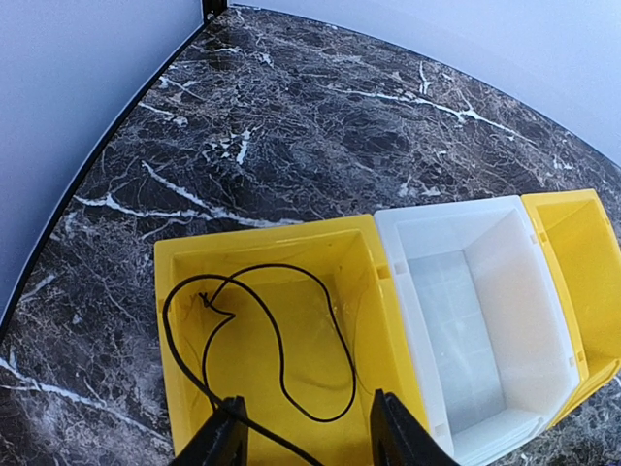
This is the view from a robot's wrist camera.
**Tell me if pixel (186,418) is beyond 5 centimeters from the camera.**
Yes

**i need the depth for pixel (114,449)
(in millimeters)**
176 millimeters

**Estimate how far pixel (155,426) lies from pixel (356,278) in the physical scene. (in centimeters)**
17.1 centimeters

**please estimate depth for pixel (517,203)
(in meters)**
0.202 meters

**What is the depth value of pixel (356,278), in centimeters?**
19.6 centimeters

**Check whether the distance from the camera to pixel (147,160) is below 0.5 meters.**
Yes

